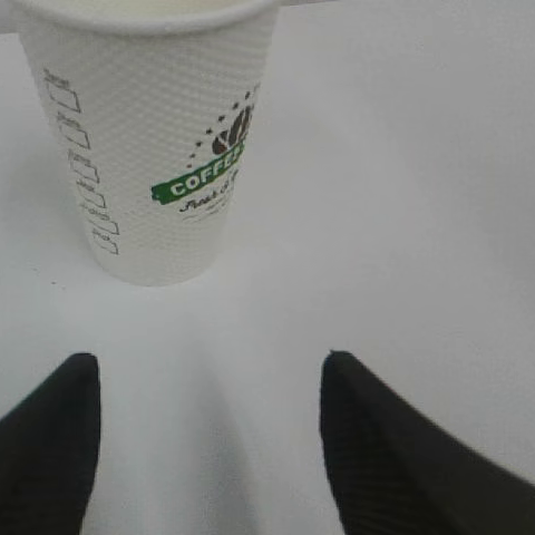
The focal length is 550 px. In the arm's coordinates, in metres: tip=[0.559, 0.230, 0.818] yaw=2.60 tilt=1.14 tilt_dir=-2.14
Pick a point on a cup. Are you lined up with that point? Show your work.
Cup: at (148, 134)
Spot straight below the gripper: (194, 505)
Offset right in the image ≈ -0.018 m
Offset up in the image ≈ 0.069 m
Image right, in the arm's axes = (cos(yaw), sin(yaw)) = (cos(2.60), sin(2.60)) = (-0.857, 0.516)
Image up, in the arm's axes = (-sin(yaw), cos(yaw)) = (-0.516, -0.857)
Move = offset right · image right + offset up · image up = -0.018 · (-0.857, 0.516) + 0.069 · (-0.516, -0.857) = (-0.020, -0.068) m
Target = tip + move = (0.559, 0.230) + (-0.020, -0.068) = (0.539, 0.162) m
Length of the move = √((-0.020)² + (-0.068)²) = 0.071 m
Lined up (within 0.02 m)? 0.071 ≥ 0.02, so no
